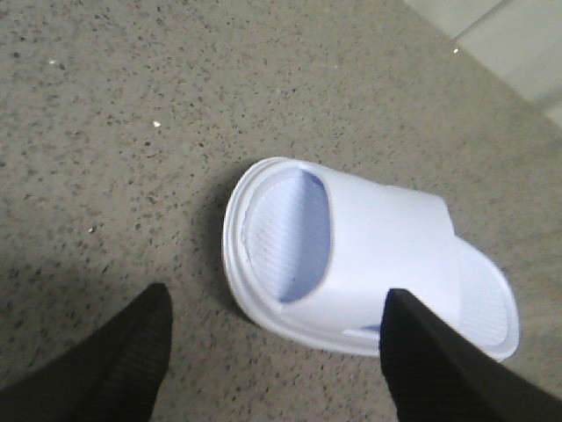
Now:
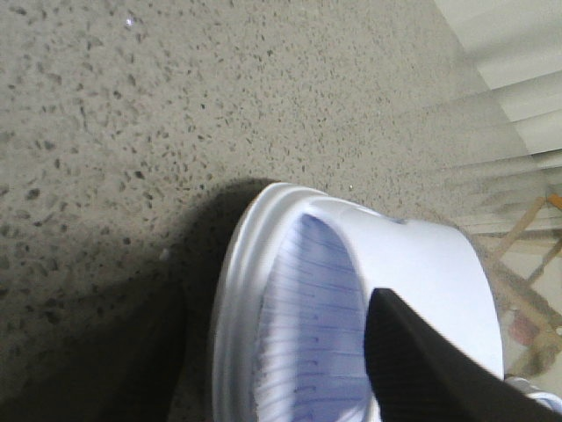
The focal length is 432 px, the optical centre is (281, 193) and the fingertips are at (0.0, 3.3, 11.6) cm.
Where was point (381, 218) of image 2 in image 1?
[364, 180]
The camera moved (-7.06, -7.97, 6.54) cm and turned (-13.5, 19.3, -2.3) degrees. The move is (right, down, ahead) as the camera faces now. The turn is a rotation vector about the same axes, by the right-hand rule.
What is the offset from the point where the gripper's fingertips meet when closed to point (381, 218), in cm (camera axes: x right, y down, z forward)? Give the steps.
Same point in image 1: (364, 180)
Lens distortion: small
Without the rotation = (364, 180) rotated by (13.5, -19.3, 2.3) degrees = (219, 75)
Shift in x = 219 - 381 = -162 px
Pixels from centre = 219 - 281 = -62 px
Depth = (focal length · move right - pixels from centre · move ahead) / shift = (432 · (-7.06) - (-62) · 6.54) / (-162) = (-3049.92 - (-405.48)) / (-162) = -2644.44 / (-162) = 16.3 cm
Right of the camera = (x - centre x) · depth / focal length = (381 - 281) · 16.3 / 432 = 3.8 cm
Down from the camera = (y - centre y) · depth / focal length = (218 - 193) · 16.3 / 432 = 0.9 cm
Offset = (right, down, depth) - fingertips = (3.8, 0.9, 16.3) - (0.0, 3.3, 11.6) = (3.8, -2.4, 4.7) cm
If I closed now, would that point be between the fingertips? no
